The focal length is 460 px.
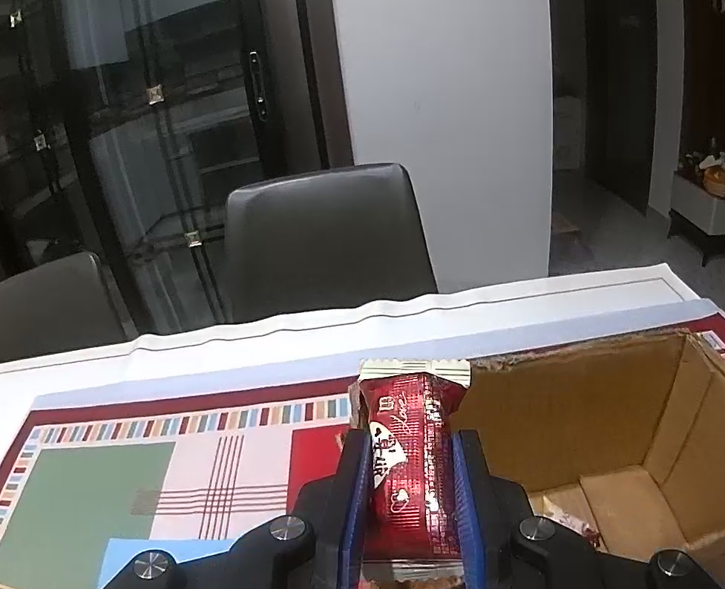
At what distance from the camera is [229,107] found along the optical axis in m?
1.29

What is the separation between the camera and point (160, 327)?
1.72m

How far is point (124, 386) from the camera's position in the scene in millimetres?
556

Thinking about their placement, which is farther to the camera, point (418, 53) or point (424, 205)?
point (424, 205)

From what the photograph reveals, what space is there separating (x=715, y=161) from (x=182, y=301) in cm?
252.8

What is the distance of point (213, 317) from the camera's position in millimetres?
1705

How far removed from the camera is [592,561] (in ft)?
0.19

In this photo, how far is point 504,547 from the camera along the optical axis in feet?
0.22

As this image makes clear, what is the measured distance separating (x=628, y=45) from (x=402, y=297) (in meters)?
2.67

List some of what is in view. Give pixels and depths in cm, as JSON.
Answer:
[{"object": "red snack packet", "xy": [413, 461], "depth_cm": 10.7}, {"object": "cardboard box", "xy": [662, 453], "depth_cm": 29.1}]

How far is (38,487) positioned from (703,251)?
105.21 inches

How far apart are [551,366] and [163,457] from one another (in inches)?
15.60

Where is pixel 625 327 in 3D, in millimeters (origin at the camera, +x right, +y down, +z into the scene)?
(323, 37, 495)

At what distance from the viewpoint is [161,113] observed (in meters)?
1.28

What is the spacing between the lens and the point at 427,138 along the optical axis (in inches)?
48.95

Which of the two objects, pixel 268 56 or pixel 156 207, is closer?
pixel 268 56

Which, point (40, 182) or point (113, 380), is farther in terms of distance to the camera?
point (40, 182)

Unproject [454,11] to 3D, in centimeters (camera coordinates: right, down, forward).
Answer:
(22.7, -77.6, 105.3)
